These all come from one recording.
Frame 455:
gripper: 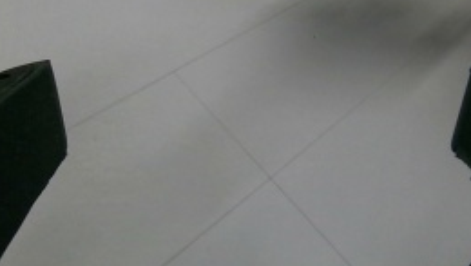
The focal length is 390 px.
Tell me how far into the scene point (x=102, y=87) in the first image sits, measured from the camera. approx. 23.9 cm
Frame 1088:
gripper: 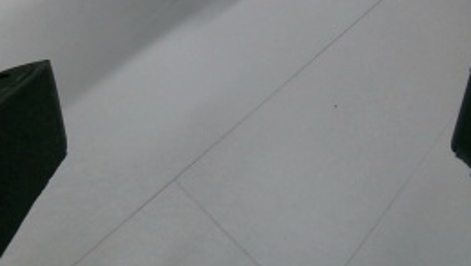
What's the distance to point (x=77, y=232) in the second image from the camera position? approx. 19.0 cm
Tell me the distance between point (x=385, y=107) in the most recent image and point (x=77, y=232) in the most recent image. approx. 19.3 cm
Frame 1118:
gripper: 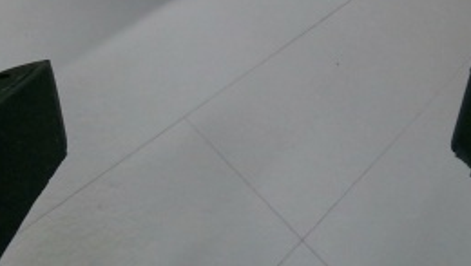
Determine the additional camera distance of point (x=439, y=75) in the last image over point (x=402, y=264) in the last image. approx. 6.6 cm
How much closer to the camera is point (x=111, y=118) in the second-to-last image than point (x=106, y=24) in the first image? 4.3 cm
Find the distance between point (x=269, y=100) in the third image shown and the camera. approx. 24.1 cm
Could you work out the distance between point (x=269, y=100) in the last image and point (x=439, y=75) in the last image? approx. 12.6 cm
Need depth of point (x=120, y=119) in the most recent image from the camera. approx. 22.1 cm
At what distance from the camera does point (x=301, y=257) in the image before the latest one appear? approx. 20.0 cm
